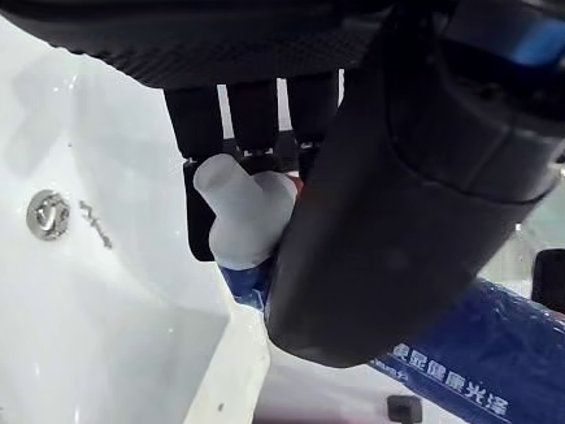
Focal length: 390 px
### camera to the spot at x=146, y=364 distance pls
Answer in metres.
Its depth is about 0.479 m.

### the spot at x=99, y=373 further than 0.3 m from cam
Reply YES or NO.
YES

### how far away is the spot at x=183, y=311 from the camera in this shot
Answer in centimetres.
The depth is 54.8 cm.

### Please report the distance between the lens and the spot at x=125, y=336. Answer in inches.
Approximately 19.6 in.

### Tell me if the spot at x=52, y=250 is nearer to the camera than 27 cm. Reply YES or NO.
NO

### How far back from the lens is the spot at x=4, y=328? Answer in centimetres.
Looks like 38.1 cm.

